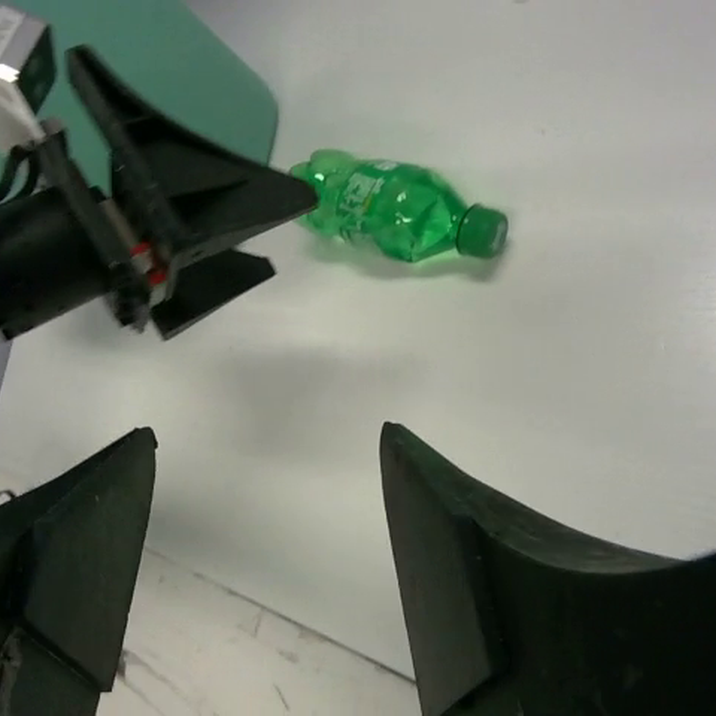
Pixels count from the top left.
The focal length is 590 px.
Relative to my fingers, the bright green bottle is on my right.
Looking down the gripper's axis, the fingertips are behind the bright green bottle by 0.228 m.
